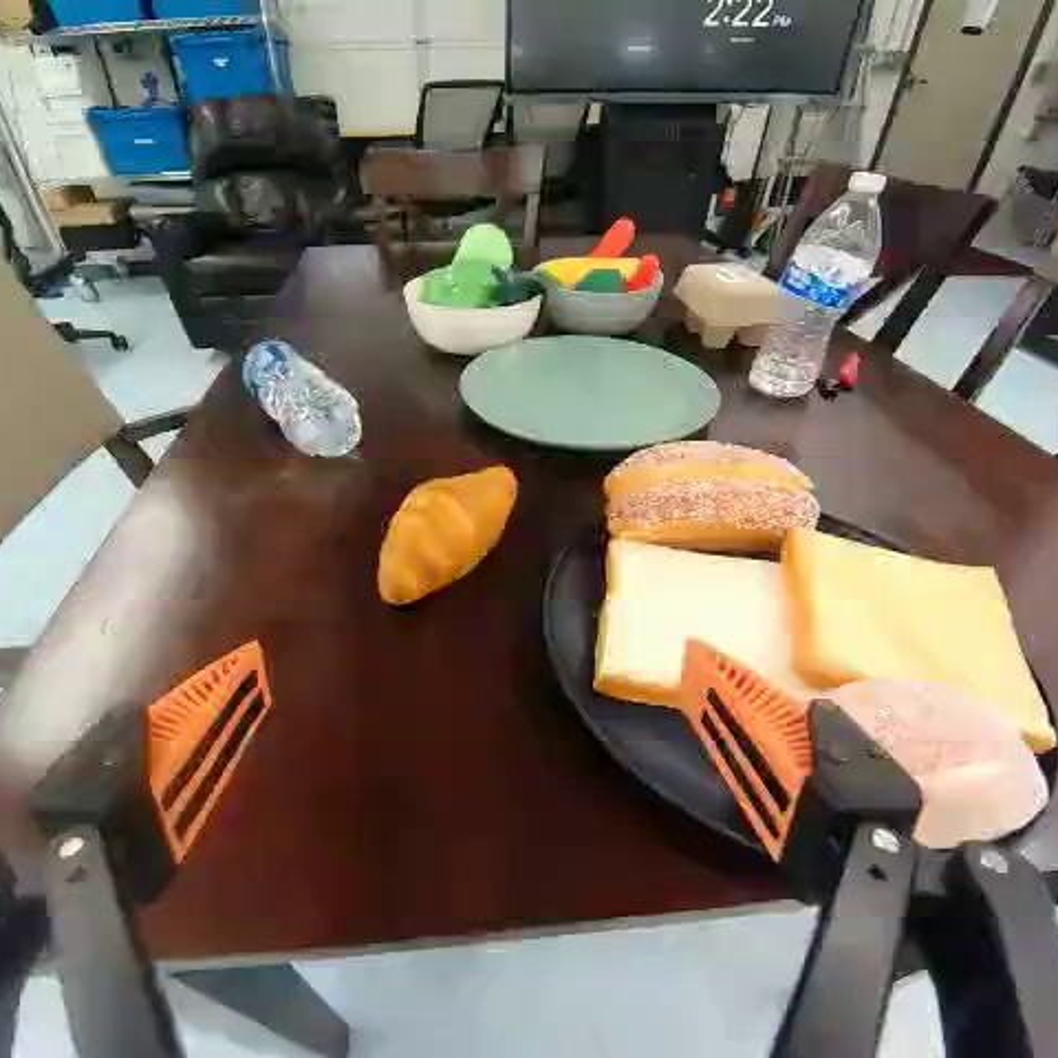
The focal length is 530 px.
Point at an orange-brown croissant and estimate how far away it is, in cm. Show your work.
Location: (446, 534)
Opposite edges: (419, 483), (467, 573)
Size in pixels = sqrt((467 - 419)**2 + (573 - 483)**2) = 102 px
True size ~ 6.6 cm
Distance = focal length * true size / size in pixels = 530 * 6.6 / 102 = 34.3 cm
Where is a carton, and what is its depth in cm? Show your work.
Location: (730, 303)
Opposite edges: (697, 331), (758, 271)
Size in pixels = sqrt((758 - 697)**2 + (331 - 271)**2) = 86 px
True size ~ 10.3 cm
Distance = focal length * true size / size in pixels = 530 * 10.3 / 86 = 63.5 cm
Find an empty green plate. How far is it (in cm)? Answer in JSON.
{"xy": [587, 391], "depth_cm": 53.3}
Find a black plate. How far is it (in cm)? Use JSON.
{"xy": [664, 761], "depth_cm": 23.9}
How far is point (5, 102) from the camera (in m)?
2.53
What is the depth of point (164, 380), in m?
2.34
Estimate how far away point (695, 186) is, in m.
2.79
